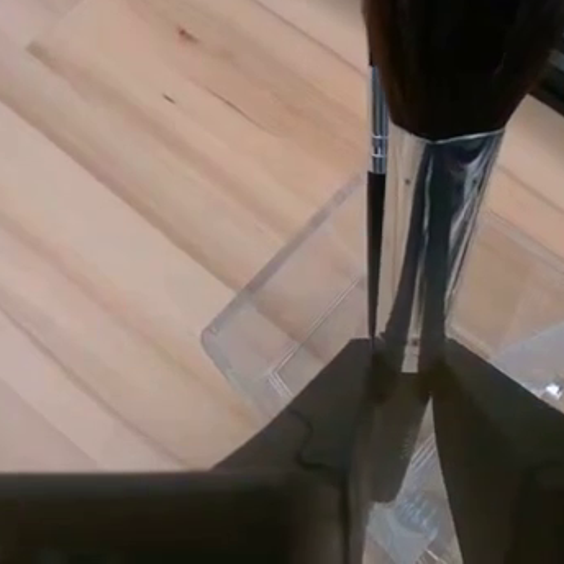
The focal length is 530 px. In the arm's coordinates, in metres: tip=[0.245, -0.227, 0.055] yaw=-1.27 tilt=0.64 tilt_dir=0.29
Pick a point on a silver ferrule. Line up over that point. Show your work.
Silver ferrule: at (433, 220)
Going straight down, the gripper lands at: (405, 361)
Gap right in the image ≈ 0.001 m
Gap up in the image ≈ 0.016 m
Image right, in the arm's axes = (cos(yaw), sin(yaw)) = (cos(-1.27), sin(-1.27)) = (0.296, -0.955)
Image up, in the arm's axes = (-sin(yaw), cos(yaw)) = (0.955, 0.296)
Move = gap right · image right + gap up · image up = 0.001 · (0.296, -0.955) + 0.016 · (0.955, 0.296) = (0.016, 0.004) m
Target = tip + move = (0.245, -0.227) + (0.016, 0.004) = (0.261, -0.223) m
Length of the move = √(0.016² + 0.004²) = 0.016 m
Already lined up (within 0.02 m)? 0.016 < 0.02, so yes
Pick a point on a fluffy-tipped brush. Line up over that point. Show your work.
Fluffy-tipped brush: at (466, 40)
Going straight down, the gripper lands at: (405, 361)
Gap right in the image ≈ 0.002 m
Gap up in the image ≈ 0.029 m
Image right, in the arm's axes = (cos(yaw), sin(yaw)) = (cos(-1.27), sin(-1.27)) = (0.296, -0.955)
Image up, in the arm's axes = (-sin(yaw), cos(yaw)) = (0.955, 0.296)
Move = gap right · image right + gap up · image up = 0.002 · (0.296, -0.955) + 0.029 · (0.955, 0.296) = (0.028, 0.007) m
Target = tip + move = (0.245, -0.227) + (0.028, 0.007) = (0.273, -0.220) m
Length of the move = √(0.028² + 0.007²) = 0.029 m
Already lined up (within 0.02 m)? 0.029 ≥ 0.02, so no
